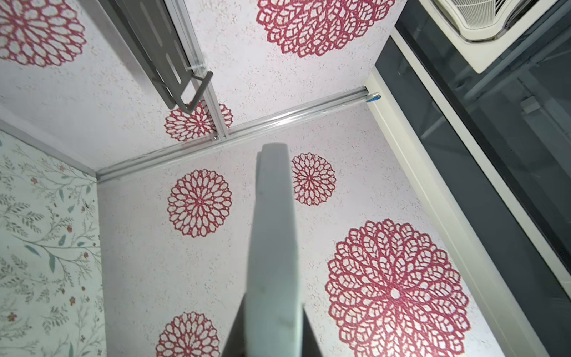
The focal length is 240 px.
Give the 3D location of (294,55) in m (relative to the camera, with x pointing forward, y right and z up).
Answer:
(0.619, 0.021, 0.304)

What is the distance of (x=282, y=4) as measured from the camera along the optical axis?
0.480 metres

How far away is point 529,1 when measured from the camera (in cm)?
130.4

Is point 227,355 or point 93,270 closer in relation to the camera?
point 227,355

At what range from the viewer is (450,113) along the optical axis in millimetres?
1865

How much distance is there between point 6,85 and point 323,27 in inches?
26.31

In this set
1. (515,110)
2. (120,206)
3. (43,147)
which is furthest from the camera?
(515,110)

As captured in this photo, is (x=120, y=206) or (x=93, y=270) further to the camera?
(x=120, y=206)

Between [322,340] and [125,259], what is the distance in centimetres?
60.0

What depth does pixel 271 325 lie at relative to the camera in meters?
0.057

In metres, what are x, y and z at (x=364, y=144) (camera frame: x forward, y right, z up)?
(0.847, 0.267, 0.114)

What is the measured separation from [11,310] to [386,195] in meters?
0.897

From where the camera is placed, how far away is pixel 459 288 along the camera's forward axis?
2.357 feet

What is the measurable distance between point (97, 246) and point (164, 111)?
391 mm

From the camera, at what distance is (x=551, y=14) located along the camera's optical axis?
1259 millimetres

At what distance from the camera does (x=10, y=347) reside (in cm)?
36.8

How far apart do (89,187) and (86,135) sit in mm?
143

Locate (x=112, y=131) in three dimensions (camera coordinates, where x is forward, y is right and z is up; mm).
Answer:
(628, -480, 122)

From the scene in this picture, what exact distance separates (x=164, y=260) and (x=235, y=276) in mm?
217

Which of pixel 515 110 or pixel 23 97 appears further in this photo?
pixel 515 110

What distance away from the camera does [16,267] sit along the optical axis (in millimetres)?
405

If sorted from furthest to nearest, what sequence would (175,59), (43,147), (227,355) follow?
(43,147) → (175,59) → (227,355)

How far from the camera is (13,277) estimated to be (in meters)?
0.398
